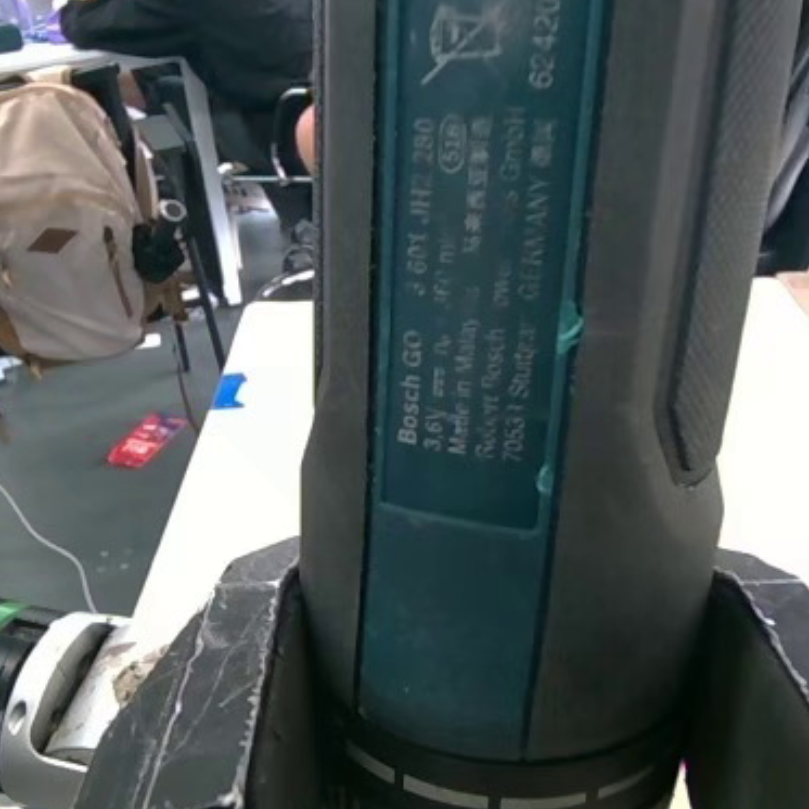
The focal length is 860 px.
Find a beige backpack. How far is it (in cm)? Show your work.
Pixel: (35, 209)
Opposite edges: (24, 84), (52, 360)
Size in the image = √((52 − 24)² + (360 − 84)²) = 277 px
Actual size ≈ 39.5 cm
Distance from the camera = focal length × actual size / size in the image = 860 × 39.5 / 277 = 122.6 cm
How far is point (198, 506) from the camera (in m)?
0.43
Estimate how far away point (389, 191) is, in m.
0.06
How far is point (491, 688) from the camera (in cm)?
6.9
